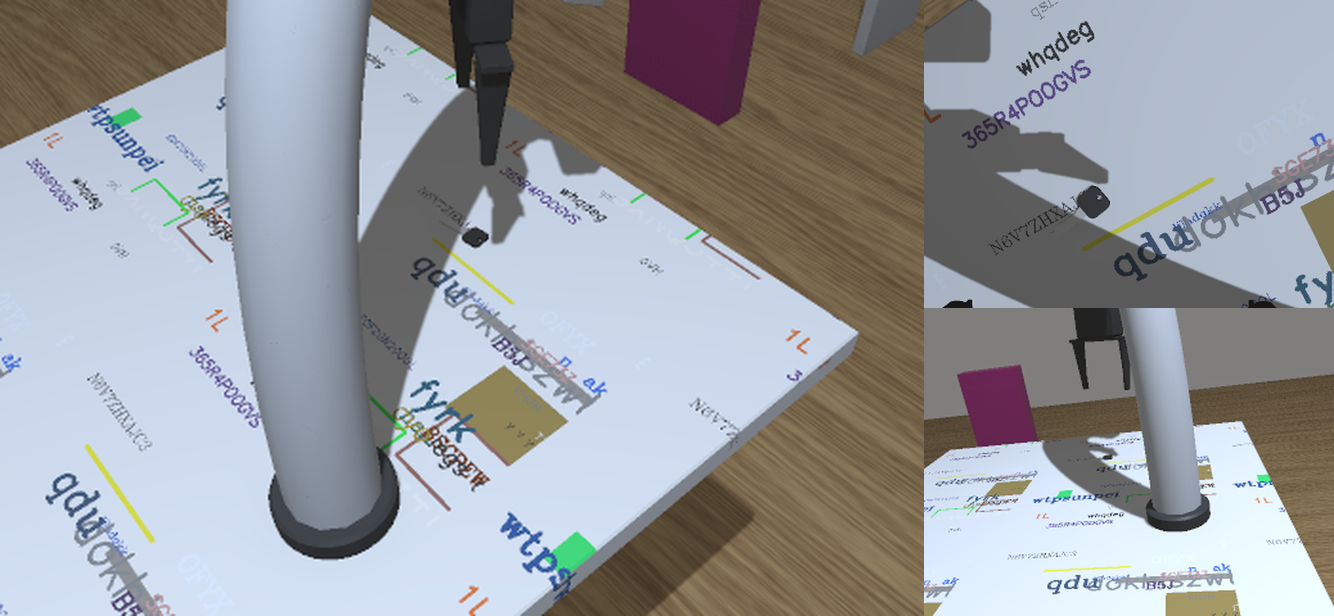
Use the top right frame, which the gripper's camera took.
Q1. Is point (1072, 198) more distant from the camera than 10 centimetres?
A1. yes

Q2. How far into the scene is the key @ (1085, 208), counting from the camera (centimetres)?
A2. about 25.6 centimetres

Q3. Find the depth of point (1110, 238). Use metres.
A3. about 0.262 metres

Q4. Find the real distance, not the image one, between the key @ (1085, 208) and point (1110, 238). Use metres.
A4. about 0.030 metres

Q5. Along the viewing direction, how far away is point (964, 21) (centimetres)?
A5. about 24.3 centimetres

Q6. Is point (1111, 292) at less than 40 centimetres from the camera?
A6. yes

